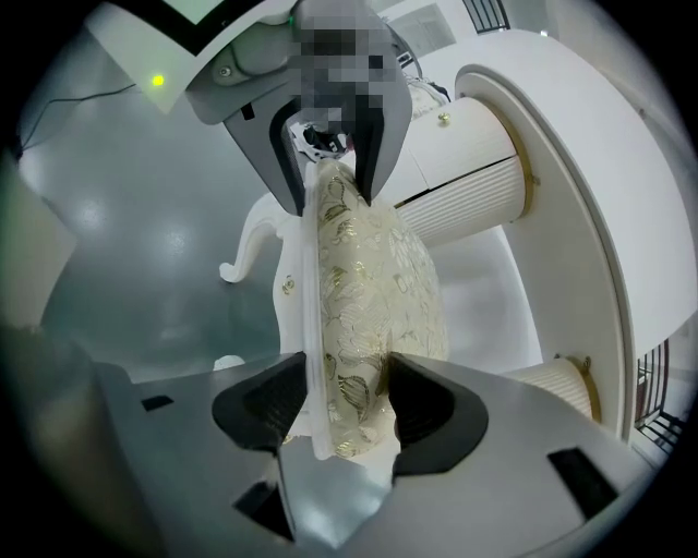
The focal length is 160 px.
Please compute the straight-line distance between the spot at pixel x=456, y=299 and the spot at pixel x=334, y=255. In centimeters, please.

~72.3cm

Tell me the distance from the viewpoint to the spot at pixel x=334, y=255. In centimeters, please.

~10.3cm

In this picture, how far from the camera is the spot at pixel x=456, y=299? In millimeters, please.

~642mm

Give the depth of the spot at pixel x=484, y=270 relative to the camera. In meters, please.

~0.571m

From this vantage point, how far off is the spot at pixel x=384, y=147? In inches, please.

~3.7in

